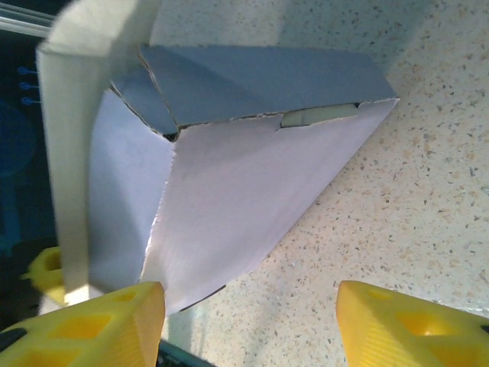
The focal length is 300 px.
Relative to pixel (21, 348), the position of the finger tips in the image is higher.
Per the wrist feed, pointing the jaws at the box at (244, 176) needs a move up.
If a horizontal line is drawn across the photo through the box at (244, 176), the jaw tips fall below it.
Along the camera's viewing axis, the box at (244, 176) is 0.12m out.
